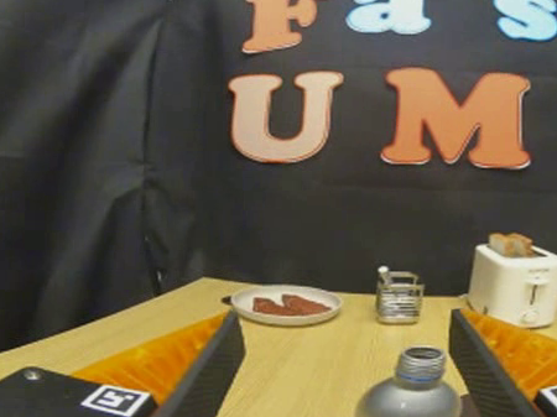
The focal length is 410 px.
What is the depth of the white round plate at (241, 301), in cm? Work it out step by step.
Physical size ≈ 20.6 cm
Edges: (232, 305), (341, 305)
Size in the image = 341 - 232 = 109 px
Depth = focal length × physical size / size in the image = 410 × 20.6 / 109 = 77.5 cm
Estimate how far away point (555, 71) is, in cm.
79.0
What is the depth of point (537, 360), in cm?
9.2
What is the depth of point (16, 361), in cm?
35.6
